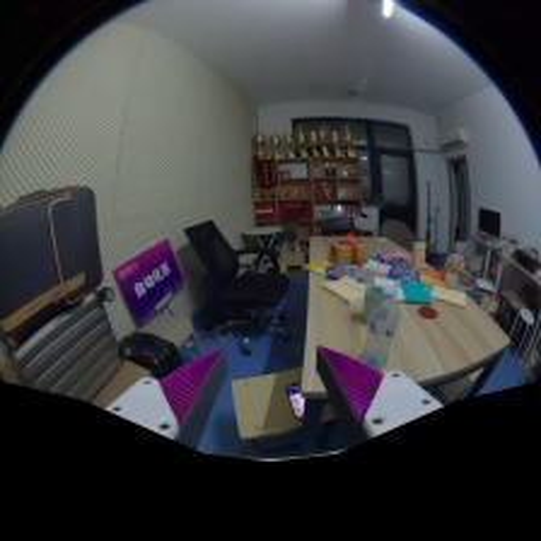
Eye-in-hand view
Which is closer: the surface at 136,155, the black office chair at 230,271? surface at 136,155
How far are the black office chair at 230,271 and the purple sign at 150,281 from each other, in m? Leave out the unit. 0.72
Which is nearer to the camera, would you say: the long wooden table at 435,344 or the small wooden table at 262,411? long wooden table
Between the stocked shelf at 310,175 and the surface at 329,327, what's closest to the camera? surface at 329,327
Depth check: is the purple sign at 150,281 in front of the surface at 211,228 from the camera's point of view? Yes.
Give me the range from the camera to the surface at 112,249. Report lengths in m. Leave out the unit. 1.00
